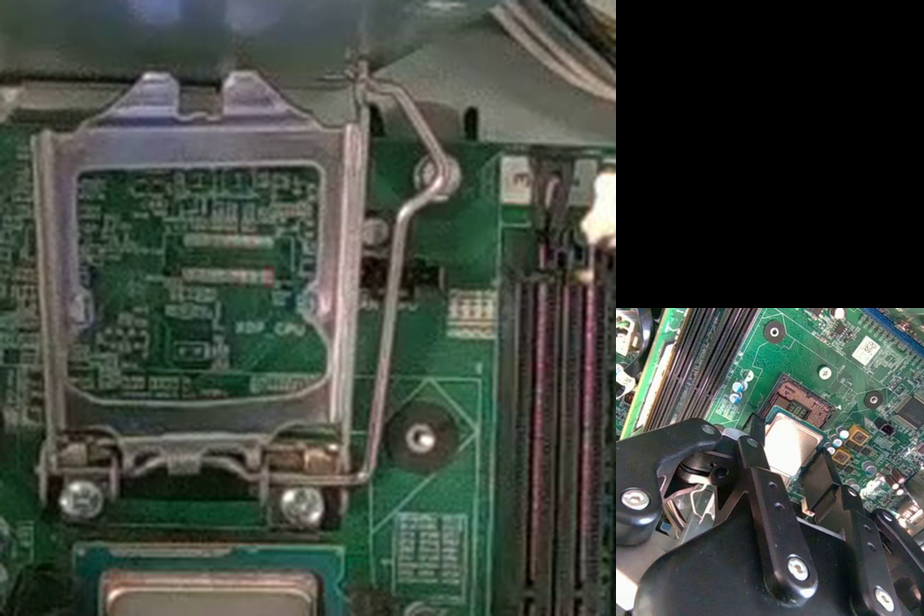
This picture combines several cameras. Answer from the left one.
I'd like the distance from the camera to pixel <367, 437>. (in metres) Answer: 0.186
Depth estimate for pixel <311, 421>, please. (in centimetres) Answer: 18.4
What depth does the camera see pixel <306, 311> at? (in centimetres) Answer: 18.8
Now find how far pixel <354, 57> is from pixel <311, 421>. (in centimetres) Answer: 6.0
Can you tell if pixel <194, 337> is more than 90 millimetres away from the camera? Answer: Yes
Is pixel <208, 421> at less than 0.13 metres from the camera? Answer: No
